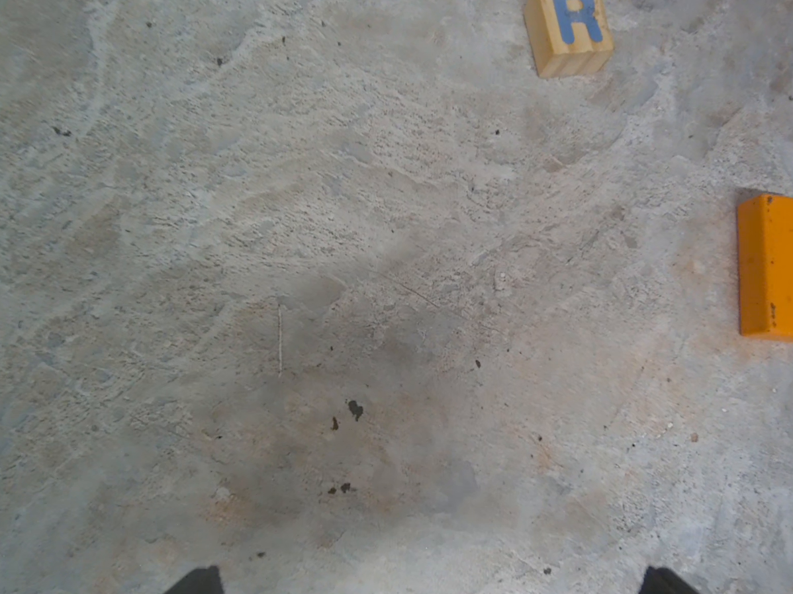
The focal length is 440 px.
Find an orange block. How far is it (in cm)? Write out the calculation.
Location: (780, 265)
Endpoints: (778, 195), (781, 340)
Span in the image = sqrt((781 - 778)^2 + (340 - 195)^2) = 145 px
Physical span ≈ 6.0 cm
Depth = focal length * physical span / span in the image = 440 * 6.0 / 145 = 18.2 cm
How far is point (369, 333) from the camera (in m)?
0.167
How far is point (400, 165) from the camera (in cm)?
17.8
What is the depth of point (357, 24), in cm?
18.1
